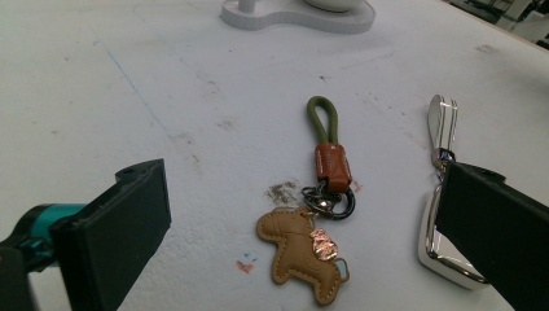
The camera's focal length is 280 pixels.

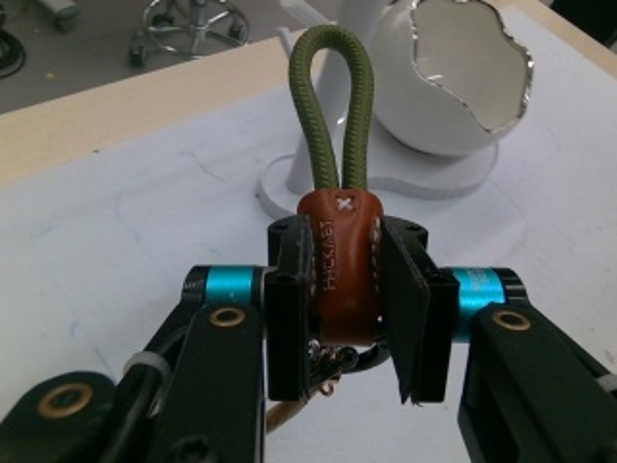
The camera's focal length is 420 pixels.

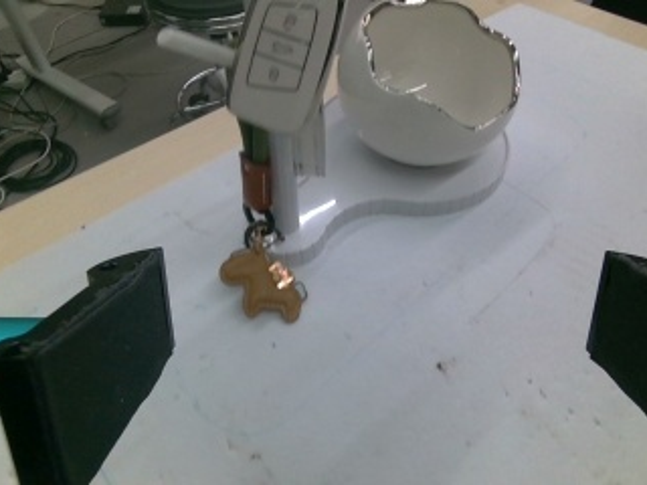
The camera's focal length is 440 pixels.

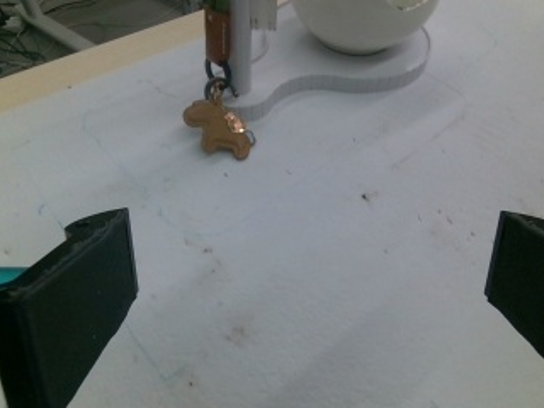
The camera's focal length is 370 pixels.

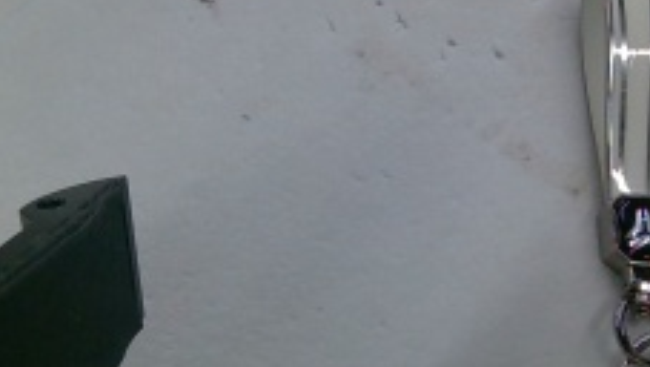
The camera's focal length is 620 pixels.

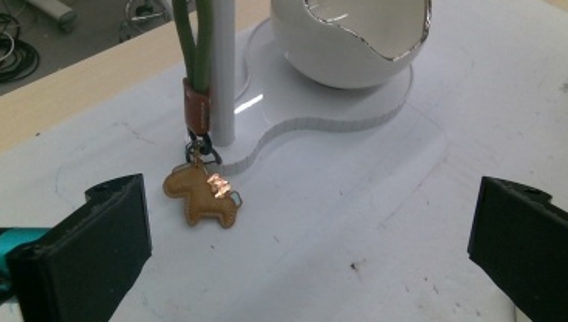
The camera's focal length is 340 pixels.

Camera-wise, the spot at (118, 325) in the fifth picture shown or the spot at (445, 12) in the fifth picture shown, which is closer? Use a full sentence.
Of the spot at (118, 325) in the fifth picture shown and the spot at (445, 12) in the fifth picture shown, nearest the camera position is the spot at (118, 325) in the fifth picture shown.
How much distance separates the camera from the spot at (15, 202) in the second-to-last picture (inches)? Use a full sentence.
Along the camera's viewing axis, the spot at (15, 202) in the second-to-last picture is 6.3 in out.
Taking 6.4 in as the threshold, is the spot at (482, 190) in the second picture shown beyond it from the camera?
Yes.
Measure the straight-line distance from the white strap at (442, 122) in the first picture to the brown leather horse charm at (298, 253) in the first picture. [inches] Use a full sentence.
The 3D distance between the white strap at (442, 122) in the first picture and the brown leather horse charm at (298, 253) in the first picture comes to 7.4 in.
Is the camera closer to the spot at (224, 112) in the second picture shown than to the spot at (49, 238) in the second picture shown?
No.
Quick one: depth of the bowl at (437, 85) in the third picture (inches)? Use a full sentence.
The bowl at (437, 85) in the third picture is at a depth of 14.2 in.
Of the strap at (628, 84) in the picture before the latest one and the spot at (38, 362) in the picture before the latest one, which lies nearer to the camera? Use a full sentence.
Comparing the strap at (628, 84) in the picture before the latest one and the spot at (38, 362) in the picture before the latest one, the smaller distance from the camera belongs to the spot at (38, 362) in the picture before the latest one.
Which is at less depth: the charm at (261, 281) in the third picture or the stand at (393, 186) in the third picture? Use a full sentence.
Comparing the charm at (261, 281) in the third picture and the stand at (393, 186) in the third picture, the smaller distance from the camera belongs to the charm.
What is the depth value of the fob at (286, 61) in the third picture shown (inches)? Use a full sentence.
The estimated depth of the fob at (286, 61) in the third picture shown from the camera is 7.3 in.
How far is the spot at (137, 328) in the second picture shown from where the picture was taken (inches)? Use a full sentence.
Relative to the camera, the spot at (137, 328) in the second picture shown sits at a depth of 9.5 in.
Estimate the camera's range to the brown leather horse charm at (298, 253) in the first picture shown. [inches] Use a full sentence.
The camera sees the brown leather horse charm at (298, 253) in the first picture shown at a depth of 6.0 in.
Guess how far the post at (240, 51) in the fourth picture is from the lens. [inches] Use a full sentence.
The camera sees the post at (240, 51) in the fourth picture at a depth of 10.8 in.
